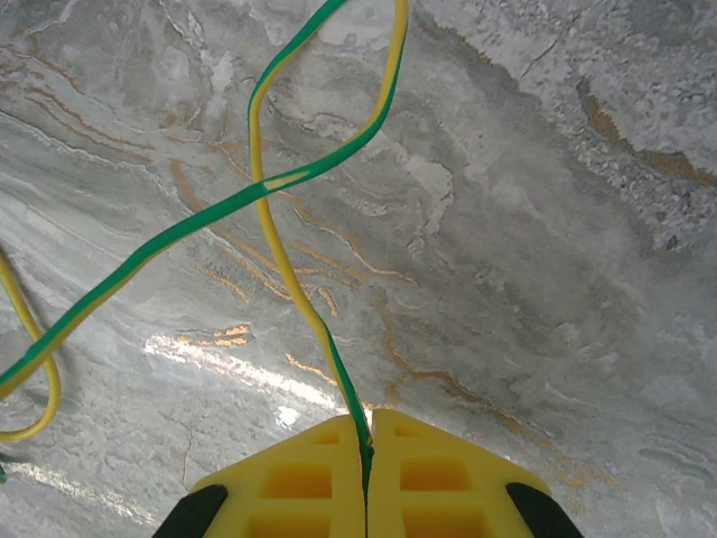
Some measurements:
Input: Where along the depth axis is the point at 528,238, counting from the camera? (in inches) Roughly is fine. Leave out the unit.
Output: 4
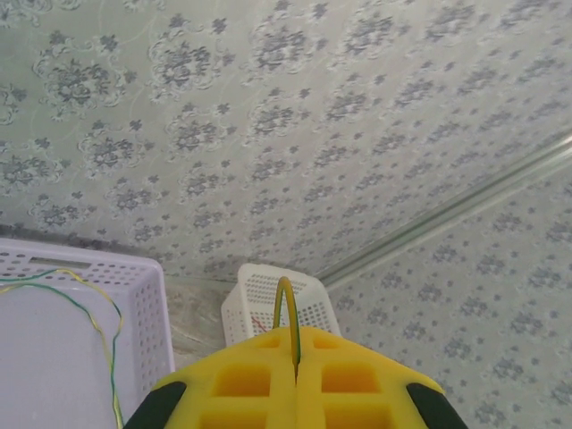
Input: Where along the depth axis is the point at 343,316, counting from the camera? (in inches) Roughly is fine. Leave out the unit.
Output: 33
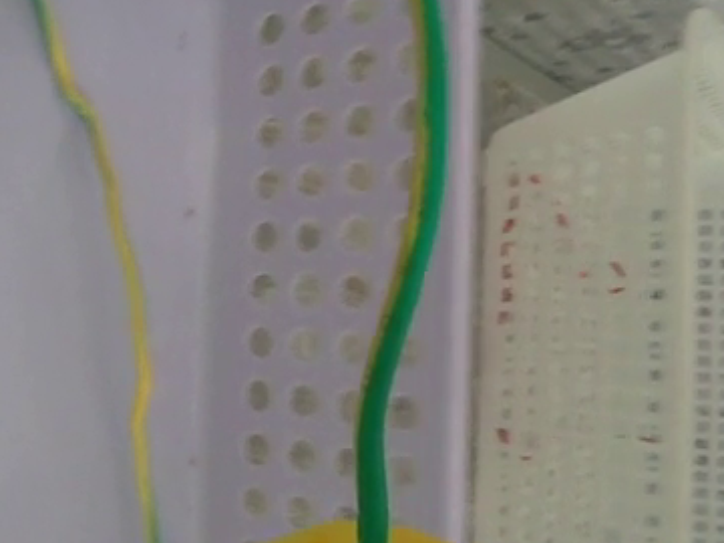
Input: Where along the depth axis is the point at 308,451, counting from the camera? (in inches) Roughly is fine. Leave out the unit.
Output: 9
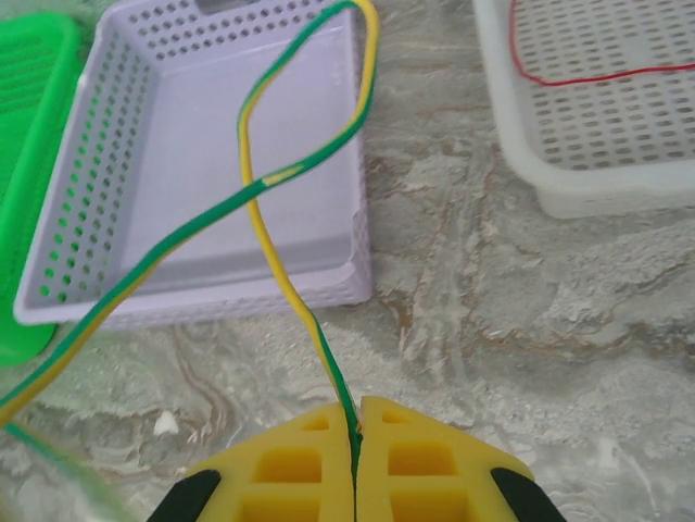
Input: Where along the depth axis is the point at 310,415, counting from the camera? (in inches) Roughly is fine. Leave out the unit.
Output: 3
